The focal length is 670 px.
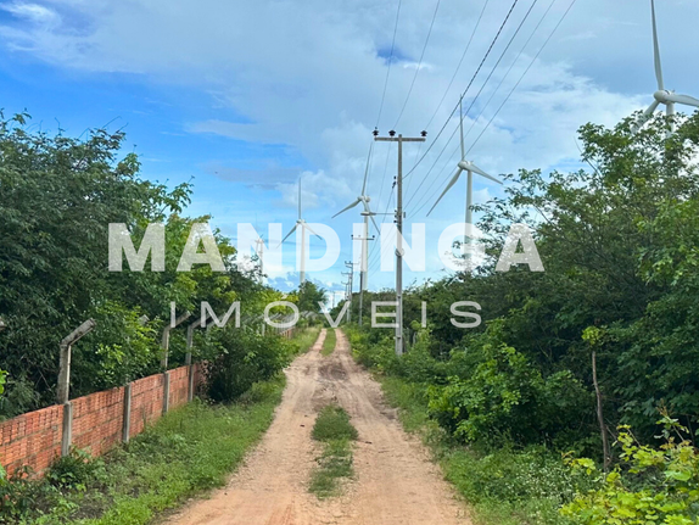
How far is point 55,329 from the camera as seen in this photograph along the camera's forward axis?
27.2 feet

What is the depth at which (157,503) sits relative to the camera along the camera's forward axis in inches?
299

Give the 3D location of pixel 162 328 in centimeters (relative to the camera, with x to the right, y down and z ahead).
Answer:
(-382, 135, 1356)

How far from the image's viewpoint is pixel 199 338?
51.4ft

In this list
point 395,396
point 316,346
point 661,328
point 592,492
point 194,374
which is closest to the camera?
point 592,492

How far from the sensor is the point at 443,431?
42.8 feet

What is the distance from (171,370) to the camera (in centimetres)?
1337

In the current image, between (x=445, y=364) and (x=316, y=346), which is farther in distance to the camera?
(x=316, y=346)

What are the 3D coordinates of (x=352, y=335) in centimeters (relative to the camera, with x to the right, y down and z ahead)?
(20, 544, 4975)

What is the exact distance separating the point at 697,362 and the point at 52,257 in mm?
7361

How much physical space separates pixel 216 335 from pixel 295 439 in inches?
165

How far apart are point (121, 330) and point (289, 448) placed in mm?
3775

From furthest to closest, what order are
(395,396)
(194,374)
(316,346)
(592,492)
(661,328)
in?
(316,346), (395,396), (194,374), (661,328), (592,492)

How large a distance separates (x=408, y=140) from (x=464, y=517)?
19.5 metres

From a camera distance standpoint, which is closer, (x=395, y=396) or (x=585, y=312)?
(x=585, y=312)

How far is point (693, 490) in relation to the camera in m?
3.99

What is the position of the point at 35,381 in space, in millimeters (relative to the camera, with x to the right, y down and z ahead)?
(-4028, 1535, 8454)

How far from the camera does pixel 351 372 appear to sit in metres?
28.4

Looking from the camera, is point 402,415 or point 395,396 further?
point 395,396

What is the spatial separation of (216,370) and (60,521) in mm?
10098

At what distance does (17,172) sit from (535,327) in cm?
886

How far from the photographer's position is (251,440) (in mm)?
12179

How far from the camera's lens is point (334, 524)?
7.44 meters
